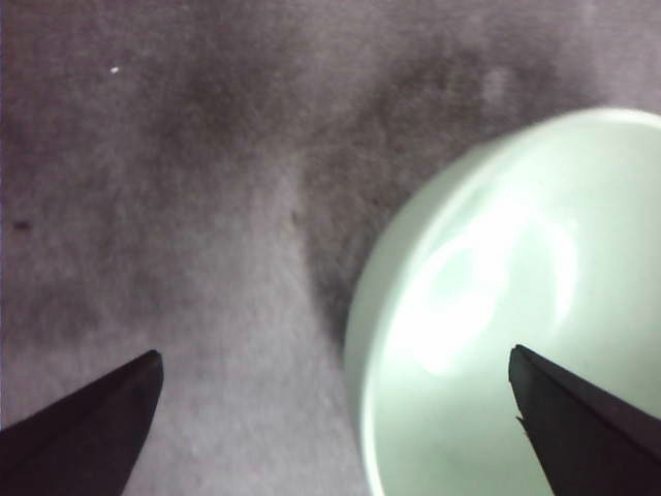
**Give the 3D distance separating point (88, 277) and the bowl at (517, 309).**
approximately 14.7 centimetres

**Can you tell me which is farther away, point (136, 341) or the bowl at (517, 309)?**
the bowl at (517, 309)

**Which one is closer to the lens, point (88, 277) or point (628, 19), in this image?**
point (88, 277)

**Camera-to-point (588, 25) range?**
approximately 17.2 centimetres

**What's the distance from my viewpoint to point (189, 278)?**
approximately 14.2 centimetres

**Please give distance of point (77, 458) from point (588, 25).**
approximately 20.3 centimetres

